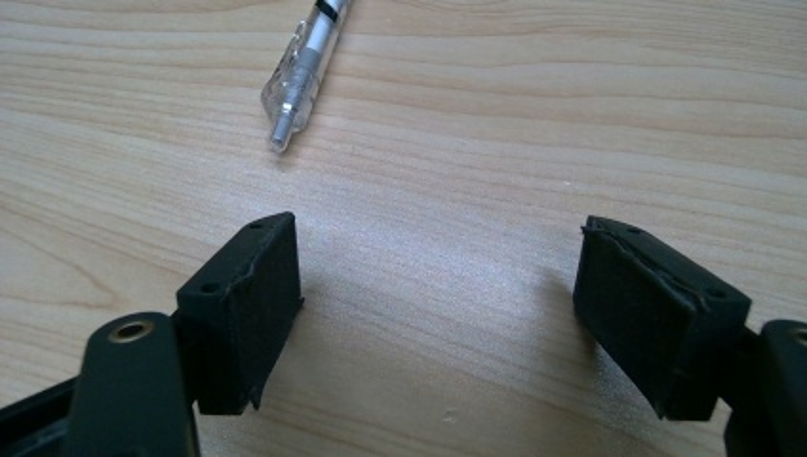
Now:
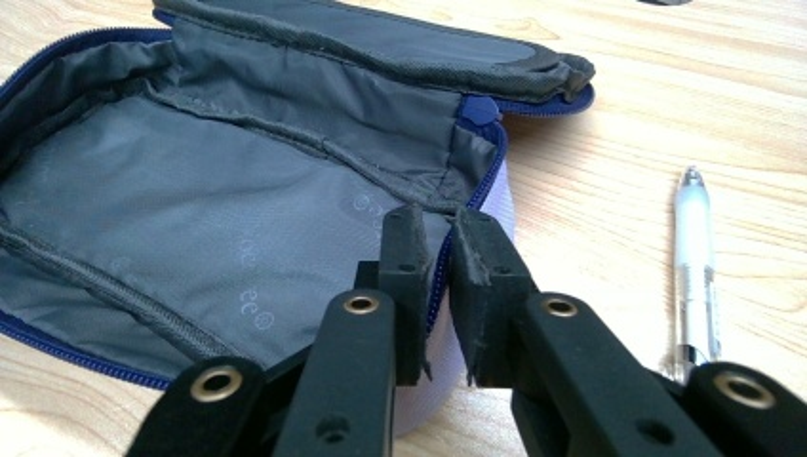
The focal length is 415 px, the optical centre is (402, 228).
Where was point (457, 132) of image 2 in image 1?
out of view
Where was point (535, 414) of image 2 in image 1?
on the gripper
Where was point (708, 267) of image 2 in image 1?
out of view
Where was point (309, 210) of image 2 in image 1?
out of view
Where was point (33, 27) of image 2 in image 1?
out of view
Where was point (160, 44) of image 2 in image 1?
out of view
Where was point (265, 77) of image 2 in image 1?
out of view
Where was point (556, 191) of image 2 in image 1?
out of view
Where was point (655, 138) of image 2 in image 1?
out of view
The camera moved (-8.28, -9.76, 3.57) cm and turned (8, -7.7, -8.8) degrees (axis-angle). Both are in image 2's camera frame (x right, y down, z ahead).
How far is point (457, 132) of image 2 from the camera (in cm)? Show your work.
In image 1: out of view, so can't triangulate
Estimated depth ≈ 15.4 cm
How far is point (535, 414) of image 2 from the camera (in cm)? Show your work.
In image 1: it moves with the camera, so can't triangulate
Estimated depth ≈ 7.1 cm
